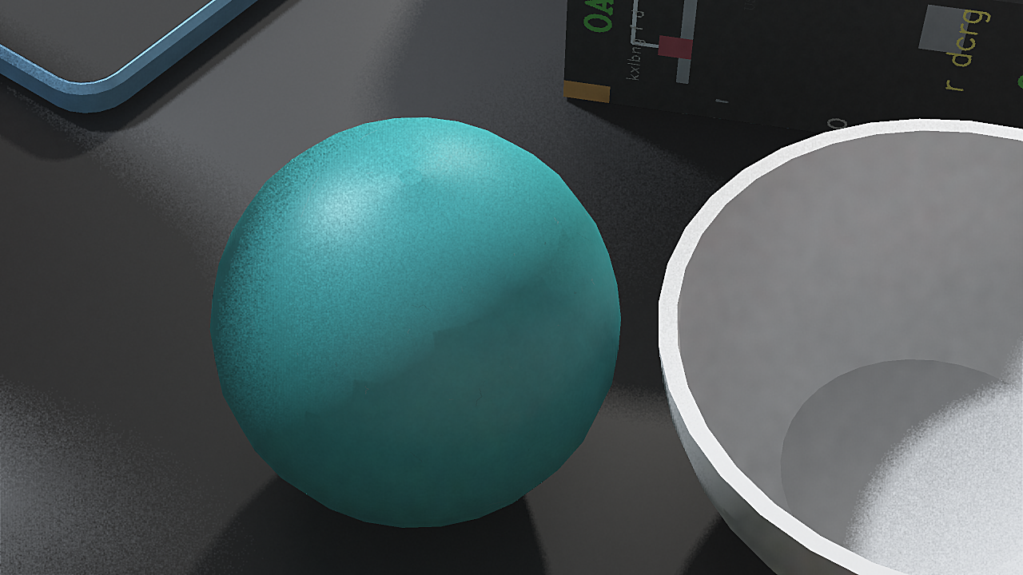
Pixel x=61, y=391 and the ball at pixel x=415, y=322: which one is nearer to the camera?
The ball at pixel x=415, y=322.

If you measured from the camera, would pixel x=875, y=250 or pixel x=382, y=403 be closer?
Pixel x=382, y=403.

How far from the camera would you say pixel x=37, y=465 is, in mm? A rough figure will do. Say it as you would aloud.
Three hundred twenty-eight millimetres.

Give an estimate of the distance between the ball at pixel x=415, y=322 and pixel x=754, y=510. In mm, please. A rough figure will do. Say it as you would aloud.
Fifty-seven millimetres.

From where this photo was taken, how far away is pixel x=860, y=545, in mm? A rough figure will do. Say it as you would aloud.
Three hundred thirteen millimetres.

